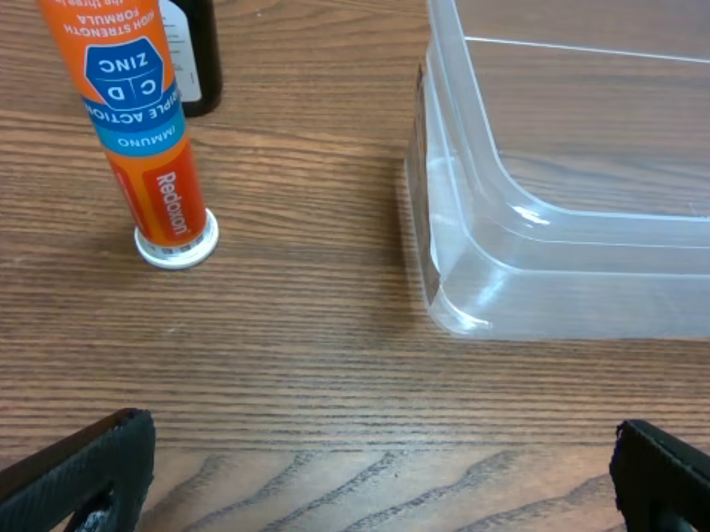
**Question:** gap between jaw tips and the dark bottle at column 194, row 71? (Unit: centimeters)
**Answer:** 20.3 cm

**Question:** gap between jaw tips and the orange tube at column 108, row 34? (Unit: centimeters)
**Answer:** 11.5 cm

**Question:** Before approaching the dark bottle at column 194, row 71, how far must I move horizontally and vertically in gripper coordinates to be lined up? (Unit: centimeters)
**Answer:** 8.9 cm to the left; 5.6 cm up

